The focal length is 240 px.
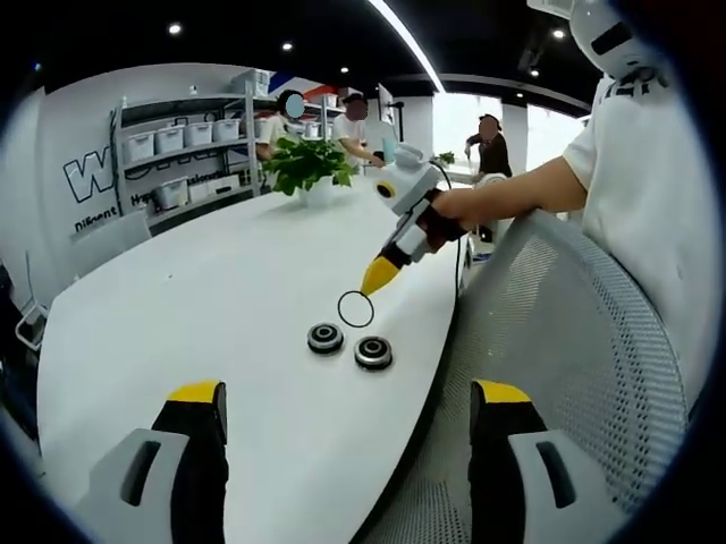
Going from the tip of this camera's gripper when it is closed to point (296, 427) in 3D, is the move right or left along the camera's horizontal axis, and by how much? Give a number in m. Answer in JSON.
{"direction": "left", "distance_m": 0.063}

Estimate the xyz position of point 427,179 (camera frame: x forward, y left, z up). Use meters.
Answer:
(0.267, -0.083, 0.118)

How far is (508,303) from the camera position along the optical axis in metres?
0.247

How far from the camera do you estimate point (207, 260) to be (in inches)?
21.00

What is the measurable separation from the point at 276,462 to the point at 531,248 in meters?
0.364

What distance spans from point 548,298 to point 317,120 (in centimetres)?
433.3

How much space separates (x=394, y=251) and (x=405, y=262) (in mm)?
19

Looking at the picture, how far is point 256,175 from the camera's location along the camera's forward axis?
2.379 m

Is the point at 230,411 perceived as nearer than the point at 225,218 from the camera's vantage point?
Yes

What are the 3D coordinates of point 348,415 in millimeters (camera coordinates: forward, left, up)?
(206, 10, -135)

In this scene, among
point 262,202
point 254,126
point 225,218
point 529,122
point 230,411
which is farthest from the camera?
point 529,122

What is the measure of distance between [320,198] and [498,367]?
35.00 inches

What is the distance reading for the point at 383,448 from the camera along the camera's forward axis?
17.3 cm

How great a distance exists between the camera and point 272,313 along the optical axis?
1.139 ft

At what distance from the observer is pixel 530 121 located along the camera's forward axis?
138.42 inches

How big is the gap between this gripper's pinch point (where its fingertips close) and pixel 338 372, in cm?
14.9

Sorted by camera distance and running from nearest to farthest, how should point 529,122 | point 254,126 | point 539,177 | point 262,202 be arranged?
point 539,177 < point 262,202 < point 254,126 < point 529,122

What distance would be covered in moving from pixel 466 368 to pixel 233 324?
32.5 cm

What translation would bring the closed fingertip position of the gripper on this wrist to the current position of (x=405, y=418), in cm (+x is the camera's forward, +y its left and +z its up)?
(8.4, -4.2, -7.9)

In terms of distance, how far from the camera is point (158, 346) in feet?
0.868

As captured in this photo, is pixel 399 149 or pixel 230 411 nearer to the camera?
pixel 230 411

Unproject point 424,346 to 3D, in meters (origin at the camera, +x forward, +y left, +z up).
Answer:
(0.286, -0.083, -0.088)

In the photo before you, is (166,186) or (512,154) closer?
(166,186)

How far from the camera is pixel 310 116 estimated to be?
3371 mm

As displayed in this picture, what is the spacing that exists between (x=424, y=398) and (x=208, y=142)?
2572 mm

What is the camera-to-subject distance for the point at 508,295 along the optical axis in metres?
0.255

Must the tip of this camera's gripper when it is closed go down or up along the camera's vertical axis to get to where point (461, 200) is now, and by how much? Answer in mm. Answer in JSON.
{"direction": "up", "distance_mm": 156}
